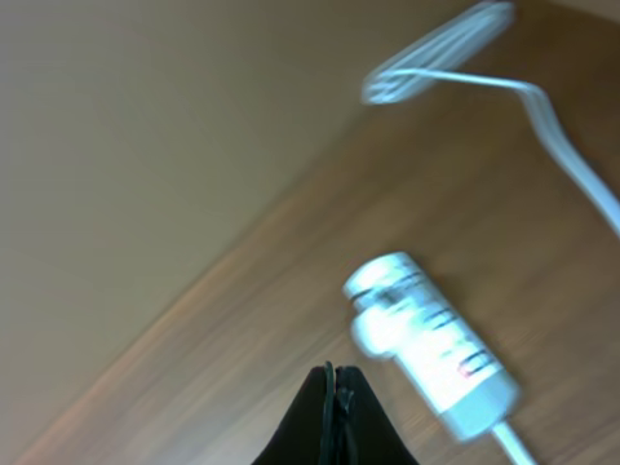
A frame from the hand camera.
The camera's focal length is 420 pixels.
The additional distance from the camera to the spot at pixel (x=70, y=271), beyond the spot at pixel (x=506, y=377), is 187 mm.
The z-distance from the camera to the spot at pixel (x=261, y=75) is 513 mm.
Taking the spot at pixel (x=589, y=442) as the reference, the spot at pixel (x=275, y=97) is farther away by 211 mm.
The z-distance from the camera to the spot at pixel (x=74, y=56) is 418 mm.
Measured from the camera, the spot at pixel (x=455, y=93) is 555 mm away.
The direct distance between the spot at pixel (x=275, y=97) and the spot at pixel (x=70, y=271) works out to 348 mm.
